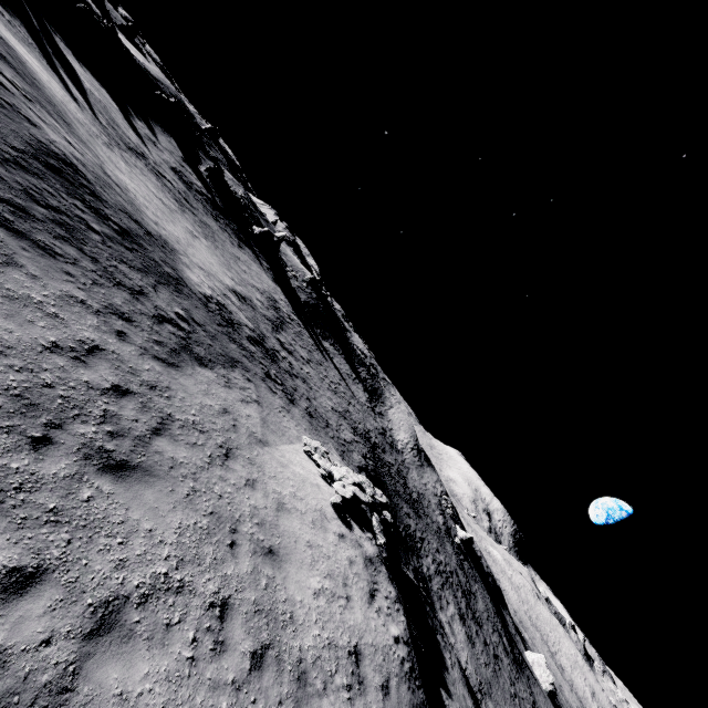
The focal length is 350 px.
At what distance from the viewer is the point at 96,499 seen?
18.3 feet

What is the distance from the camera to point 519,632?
74688 mm

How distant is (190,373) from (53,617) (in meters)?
7.32

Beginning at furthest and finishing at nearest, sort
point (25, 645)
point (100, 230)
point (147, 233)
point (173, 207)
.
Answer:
point (173, 207) → point (147, 233) → point (100, 230) → point (25, 645)

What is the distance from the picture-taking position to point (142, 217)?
51.2ft

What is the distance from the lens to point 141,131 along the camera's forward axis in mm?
35000

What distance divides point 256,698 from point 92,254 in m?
11.0

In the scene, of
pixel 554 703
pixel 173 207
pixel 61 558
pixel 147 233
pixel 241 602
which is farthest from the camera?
pixel 554 703

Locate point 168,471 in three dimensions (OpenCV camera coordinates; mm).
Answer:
(-3846, 2445, 7348)

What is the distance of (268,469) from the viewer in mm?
11094

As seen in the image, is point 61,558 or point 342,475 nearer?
point 61,558

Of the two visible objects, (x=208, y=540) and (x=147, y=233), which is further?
(x=147, y=233)

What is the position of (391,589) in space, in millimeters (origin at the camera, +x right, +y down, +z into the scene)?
(1258, 7979, 12016)

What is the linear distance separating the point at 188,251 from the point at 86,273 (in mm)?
12221

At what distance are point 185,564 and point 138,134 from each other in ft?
132

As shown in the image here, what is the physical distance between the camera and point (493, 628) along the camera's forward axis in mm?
47969

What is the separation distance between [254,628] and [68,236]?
10462 mm

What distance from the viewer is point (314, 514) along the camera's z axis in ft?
37.6

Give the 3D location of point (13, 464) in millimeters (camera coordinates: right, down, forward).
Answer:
(-4628, 1498, 4816)

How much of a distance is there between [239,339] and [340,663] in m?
13.9

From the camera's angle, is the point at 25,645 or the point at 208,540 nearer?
the point at 25,645

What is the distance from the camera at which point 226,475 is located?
901 cm

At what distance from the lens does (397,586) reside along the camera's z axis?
13.5 m
